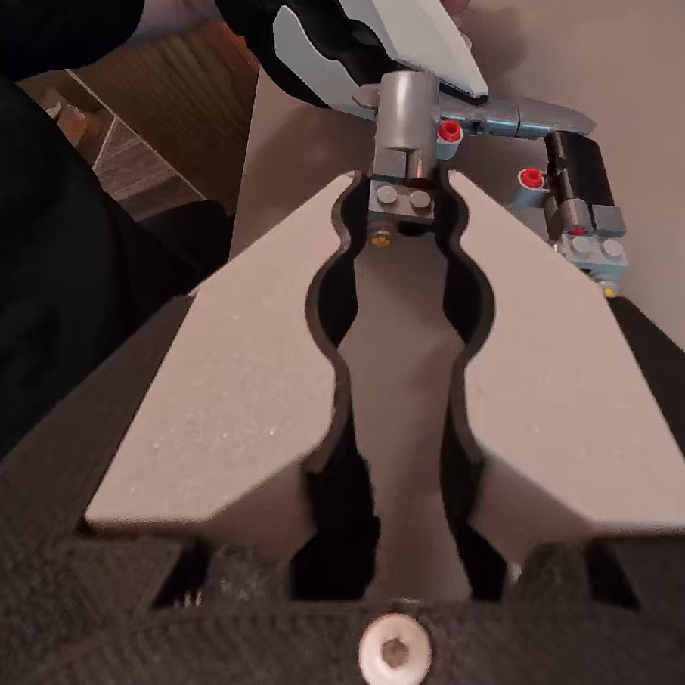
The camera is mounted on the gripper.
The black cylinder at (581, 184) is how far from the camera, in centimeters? About 14.5 cm
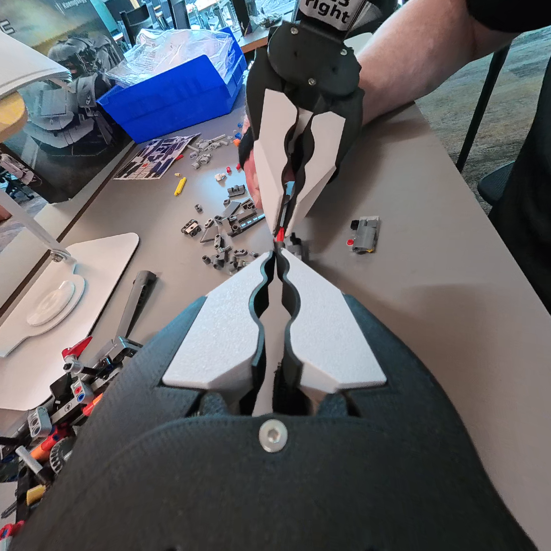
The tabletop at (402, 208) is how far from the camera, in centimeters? About 21.9 cm
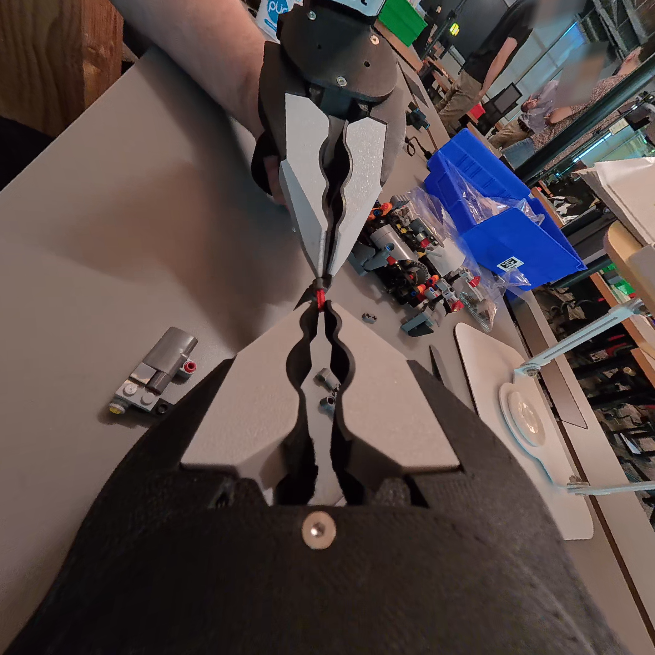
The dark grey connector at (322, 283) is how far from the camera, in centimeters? About 15.6 cm
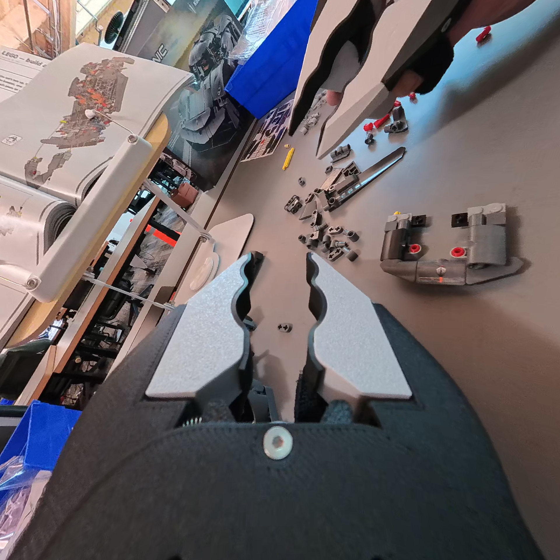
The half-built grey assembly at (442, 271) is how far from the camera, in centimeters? About 13.6 cm
